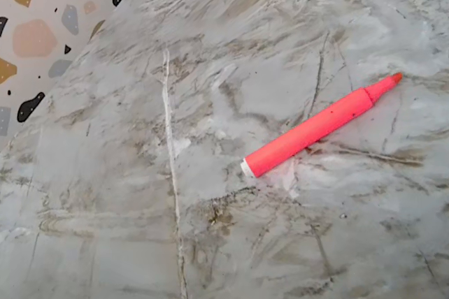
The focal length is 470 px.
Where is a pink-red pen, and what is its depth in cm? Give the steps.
Location: (319, 125)
Opposite edges: (248, 169), (401, 76)
Apparent size = sqrt((401 - 248)**2 + (169 - 76)**2) = 179 px
Actual size ~ 11.9 cm
Depth = focal length * actual size / apparent size = 470 * 11.9 / 179 = 31.2 cm
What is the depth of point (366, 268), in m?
0.264
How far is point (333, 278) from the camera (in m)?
0.272
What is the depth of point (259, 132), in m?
0.366
